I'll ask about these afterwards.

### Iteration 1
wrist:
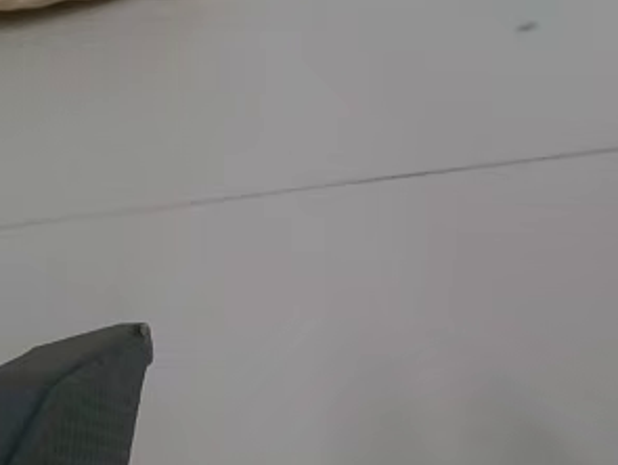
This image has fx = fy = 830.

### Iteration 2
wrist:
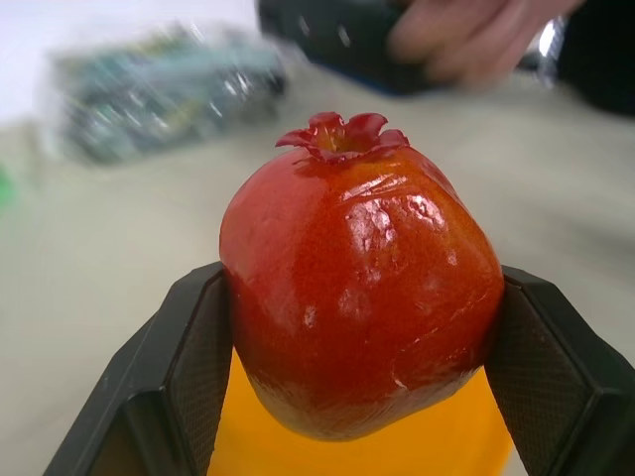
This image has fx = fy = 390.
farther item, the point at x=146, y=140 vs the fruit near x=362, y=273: the point at x=146, y=140
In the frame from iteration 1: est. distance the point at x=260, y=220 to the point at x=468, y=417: 3.9 inches
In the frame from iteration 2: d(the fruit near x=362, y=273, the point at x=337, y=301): 0.3 inches
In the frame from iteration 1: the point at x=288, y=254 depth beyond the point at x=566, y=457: 2.8 inches
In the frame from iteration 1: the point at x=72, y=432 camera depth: 3.0 inches
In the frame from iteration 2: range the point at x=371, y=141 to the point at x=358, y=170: 0.4 inches
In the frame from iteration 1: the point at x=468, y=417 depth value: 7.2 inches
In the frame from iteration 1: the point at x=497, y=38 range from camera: 13.3 inches
